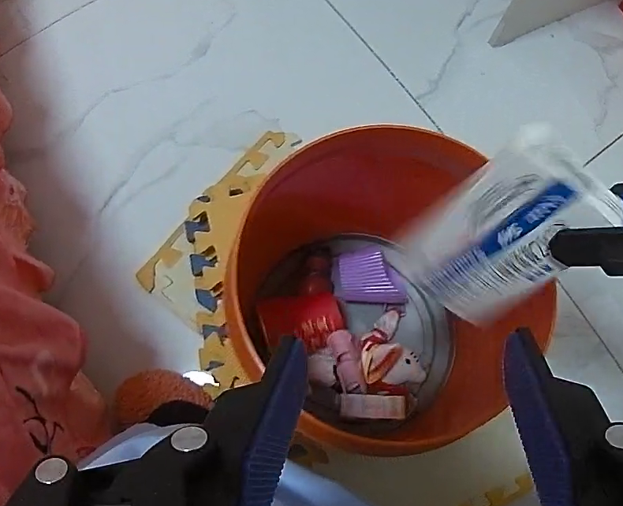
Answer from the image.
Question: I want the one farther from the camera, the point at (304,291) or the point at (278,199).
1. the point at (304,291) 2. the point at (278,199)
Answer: 1

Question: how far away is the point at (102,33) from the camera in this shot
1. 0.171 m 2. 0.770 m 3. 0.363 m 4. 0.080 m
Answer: 2

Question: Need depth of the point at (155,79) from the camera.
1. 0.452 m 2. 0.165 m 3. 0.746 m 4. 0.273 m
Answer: 3

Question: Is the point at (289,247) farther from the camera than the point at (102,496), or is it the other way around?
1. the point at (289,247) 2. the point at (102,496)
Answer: 1

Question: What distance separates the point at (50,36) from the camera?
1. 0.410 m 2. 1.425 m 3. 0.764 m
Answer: 3

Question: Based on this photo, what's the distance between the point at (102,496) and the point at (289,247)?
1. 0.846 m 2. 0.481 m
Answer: 2

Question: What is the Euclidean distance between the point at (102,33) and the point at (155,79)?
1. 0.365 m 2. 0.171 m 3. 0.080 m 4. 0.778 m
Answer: 2

